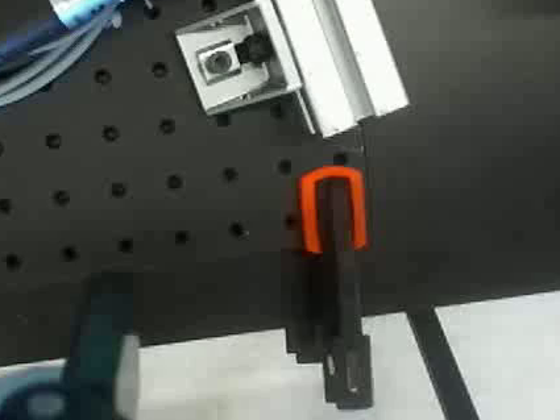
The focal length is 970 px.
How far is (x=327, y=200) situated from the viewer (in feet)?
1.42

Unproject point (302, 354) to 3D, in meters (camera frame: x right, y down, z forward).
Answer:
(0.011, 0.071, 0.477)

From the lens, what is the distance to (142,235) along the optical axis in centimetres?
43.6

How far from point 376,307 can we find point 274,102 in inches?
4.43

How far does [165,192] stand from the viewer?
1.428 feet

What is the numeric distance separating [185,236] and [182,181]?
0.087 ft

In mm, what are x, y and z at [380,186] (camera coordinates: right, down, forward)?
(47, -11, 461)

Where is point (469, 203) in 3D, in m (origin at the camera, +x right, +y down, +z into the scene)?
(0.091, -0.003, 0.468)

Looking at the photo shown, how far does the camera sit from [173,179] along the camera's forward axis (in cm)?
43.6

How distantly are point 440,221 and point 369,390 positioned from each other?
3.56 inches

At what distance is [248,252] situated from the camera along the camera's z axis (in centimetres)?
44.5

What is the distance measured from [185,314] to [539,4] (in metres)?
0.22

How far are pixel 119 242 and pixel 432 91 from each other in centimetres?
16.3

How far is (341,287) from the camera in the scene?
0.43 m

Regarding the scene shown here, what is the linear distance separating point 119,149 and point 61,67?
0.145 ft

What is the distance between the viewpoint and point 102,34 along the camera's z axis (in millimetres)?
422

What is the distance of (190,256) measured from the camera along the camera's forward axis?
44.1cm

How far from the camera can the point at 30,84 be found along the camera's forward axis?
413 millimetres
